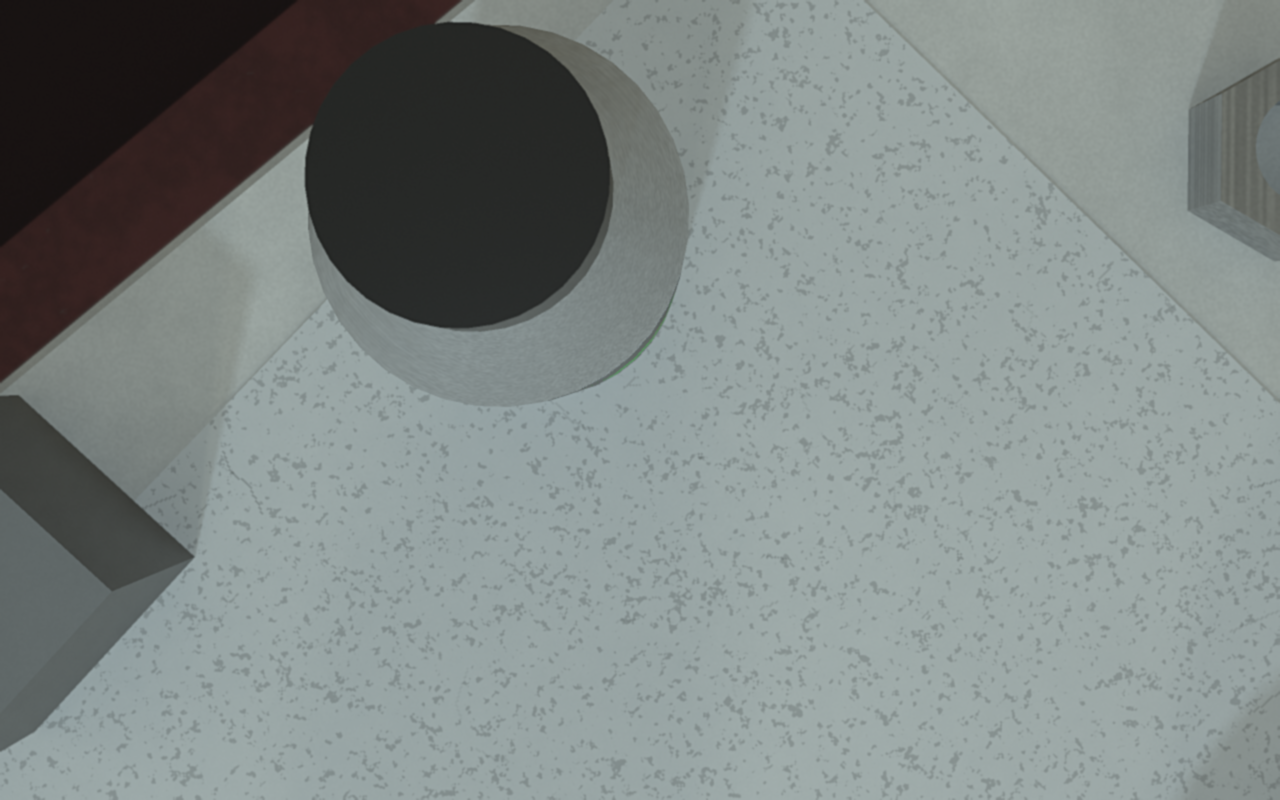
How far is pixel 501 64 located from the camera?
151mm

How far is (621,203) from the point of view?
0.17m

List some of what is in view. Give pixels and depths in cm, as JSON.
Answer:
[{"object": "bottle", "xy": [495, 212], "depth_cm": 15.1}]

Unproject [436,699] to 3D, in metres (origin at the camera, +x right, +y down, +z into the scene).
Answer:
(-0.038, 0.055, 0.286)

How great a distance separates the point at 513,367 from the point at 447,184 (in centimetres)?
3.4

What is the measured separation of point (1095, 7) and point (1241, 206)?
47 millimetres

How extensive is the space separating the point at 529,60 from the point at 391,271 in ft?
0.08

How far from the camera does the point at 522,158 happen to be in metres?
0.15

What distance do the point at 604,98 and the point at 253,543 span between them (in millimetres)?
141

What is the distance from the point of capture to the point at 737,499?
0.28m

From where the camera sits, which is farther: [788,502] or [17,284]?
[17,284]

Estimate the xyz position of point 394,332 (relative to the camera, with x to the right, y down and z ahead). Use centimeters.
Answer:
(-2.8, -0.8, 17.9)

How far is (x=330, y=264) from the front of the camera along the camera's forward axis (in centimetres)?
18.4

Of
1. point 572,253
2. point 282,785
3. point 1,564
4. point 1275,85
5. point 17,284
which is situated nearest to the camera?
point 572,253

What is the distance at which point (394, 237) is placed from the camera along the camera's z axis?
151 mm

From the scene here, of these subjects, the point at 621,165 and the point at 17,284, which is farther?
the point at 17,284

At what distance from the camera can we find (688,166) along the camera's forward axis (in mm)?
284

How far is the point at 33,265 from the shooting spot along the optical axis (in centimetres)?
110.5
